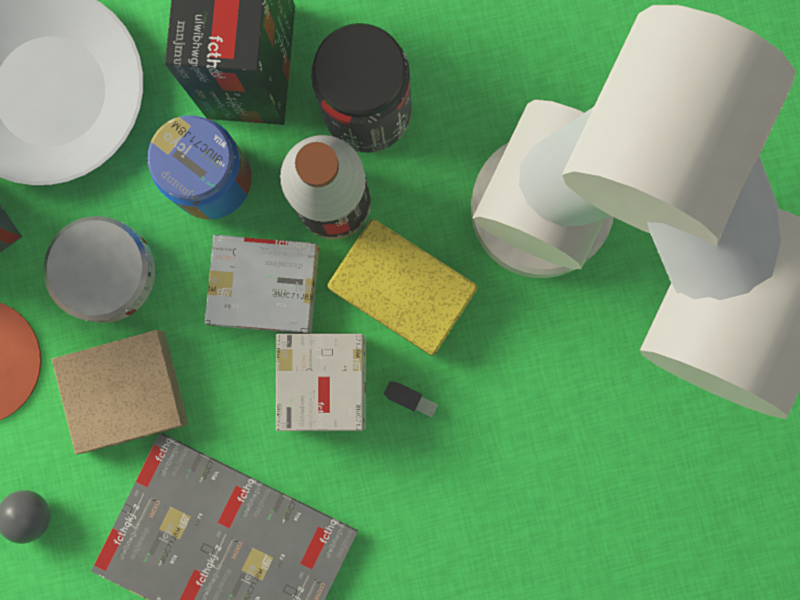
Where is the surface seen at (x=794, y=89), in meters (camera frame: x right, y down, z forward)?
(0.329, -0.175, 1.028)

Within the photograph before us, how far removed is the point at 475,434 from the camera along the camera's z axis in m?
1.01

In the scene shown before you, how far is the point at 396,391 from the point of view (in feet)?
3.28

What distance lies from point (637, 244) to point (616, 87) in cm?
41.0

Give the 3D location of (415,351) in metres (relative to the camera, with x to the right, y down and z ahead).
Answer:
(0.013, 0.042, 1.016)

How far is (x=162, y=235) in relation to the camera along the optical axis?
102.8 cm

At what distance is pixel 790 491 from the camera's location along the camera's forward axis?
3.283 feet

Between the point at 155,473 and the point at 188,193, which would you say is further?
the point at 155,473

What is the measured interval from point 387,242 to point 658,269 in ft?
0.74

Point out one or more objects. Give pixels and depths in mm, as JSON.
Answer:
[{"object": "can", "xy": [99, 269], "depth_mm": 991}, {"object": "sponge", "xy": [402, 287], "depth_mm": 985}]

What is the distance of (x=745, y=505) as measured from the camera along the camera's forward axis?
100.0 centimetres

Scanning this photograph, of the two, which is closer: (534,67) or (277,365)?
(277,365)

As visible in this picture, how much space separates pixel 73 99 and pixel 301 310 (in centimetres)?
26.6

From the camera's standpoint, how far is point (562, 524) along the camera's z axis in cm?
100.2

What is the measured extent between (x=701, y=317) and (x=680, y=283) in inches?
0.90

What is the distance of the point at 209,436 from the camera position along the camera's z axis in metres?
1.01

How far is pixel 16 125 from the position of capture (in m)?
1.03

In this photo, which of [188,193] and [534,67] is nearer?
[188,193]
